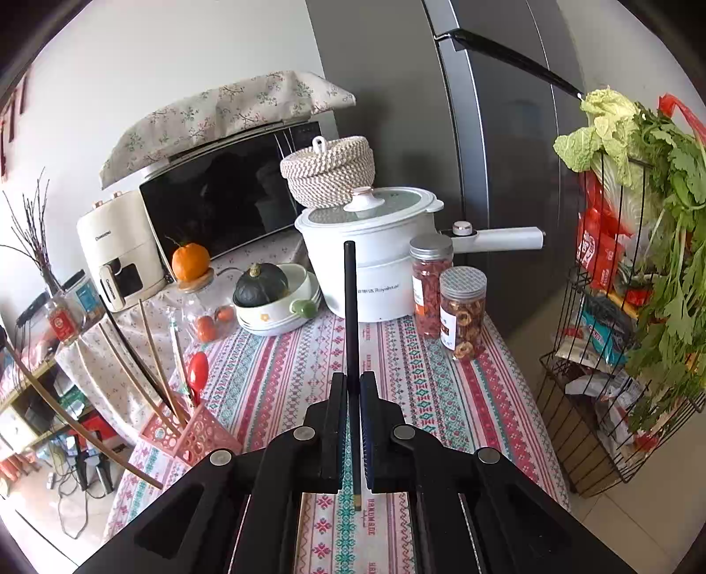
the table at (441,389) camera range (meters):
0.322
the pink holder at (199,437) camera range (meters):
0.232
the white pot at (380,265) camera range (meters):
0.374
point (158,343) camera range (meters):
0.606
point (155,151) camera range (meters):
0.366
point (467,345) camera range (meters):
0.331
